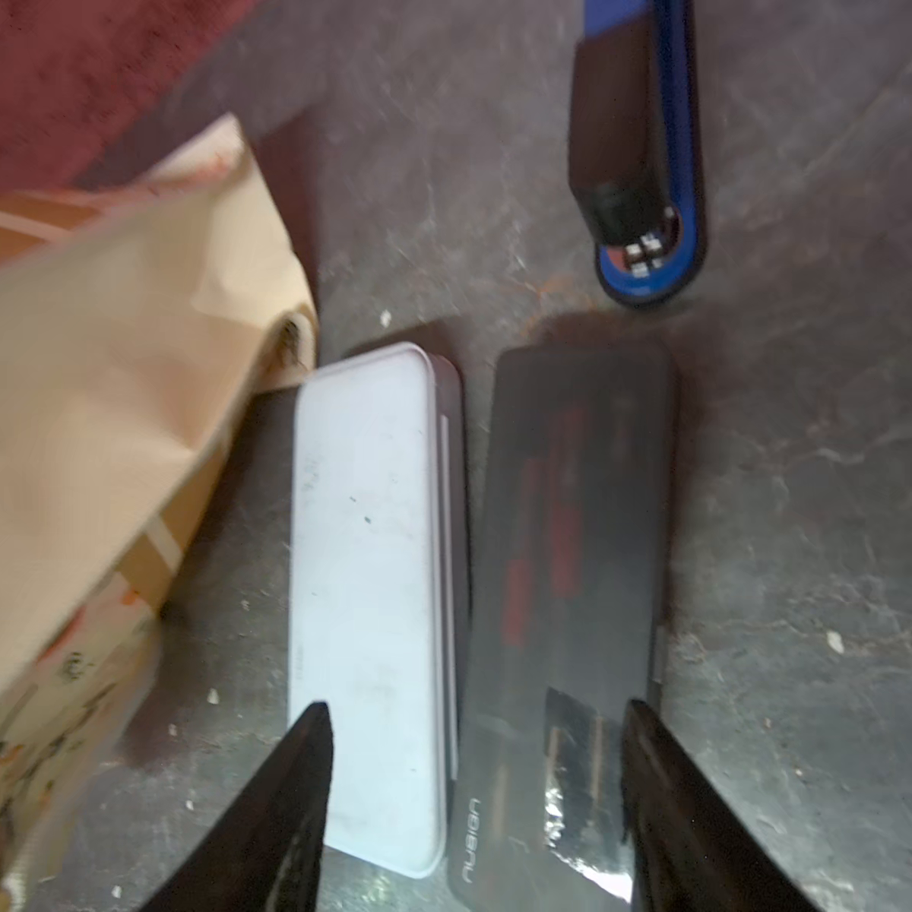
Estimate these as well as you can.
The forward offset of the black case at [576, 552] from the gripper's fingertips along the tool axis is 86 millimetres.
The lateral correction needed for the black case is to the right.
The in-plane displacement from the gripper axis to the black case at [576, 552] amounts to 38 millimetres right and 26 millimetres down.
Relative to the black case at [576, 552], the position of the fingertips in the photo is lower.
